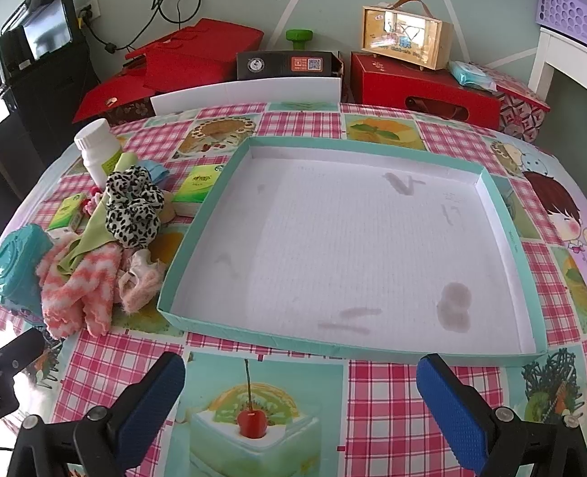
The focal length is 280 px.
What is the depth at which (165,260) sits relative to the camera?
23.8cm

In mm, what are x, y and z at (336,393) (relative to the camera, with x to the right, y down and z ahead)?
(28, 98, 156)

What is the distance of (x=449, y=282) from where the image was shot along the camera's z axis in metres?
0.20

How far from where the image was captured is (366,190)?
0.28m

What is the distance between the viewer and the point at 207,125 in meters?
0.41

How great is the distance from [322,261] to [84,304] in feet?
0.70

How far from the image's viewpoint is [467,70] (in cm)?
44.7

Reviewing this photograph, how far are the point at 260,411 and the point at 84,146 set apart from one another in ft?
1.14

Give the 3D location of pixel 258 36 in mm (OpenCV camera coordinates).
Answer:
(-88, -513, 562)

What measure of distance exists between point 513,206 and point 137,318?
0.42m

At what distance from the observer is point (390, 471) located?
4.57 inches

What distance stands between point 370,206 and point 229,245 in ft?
0.45

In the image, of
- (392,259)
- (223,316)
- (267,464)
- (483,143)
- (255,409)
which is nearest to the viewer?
(267,464)

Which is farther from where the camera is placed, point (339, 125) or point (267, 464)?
point (339, 125)

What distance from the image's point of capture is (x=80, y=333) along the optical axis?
0.635 feet

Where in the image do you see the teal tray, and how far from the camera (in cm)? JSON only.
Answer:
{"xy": [179, 269], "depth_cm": 20.2}

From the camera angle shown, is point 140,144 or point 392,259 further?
point 140,144

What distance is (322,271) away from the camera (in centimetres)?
21.6
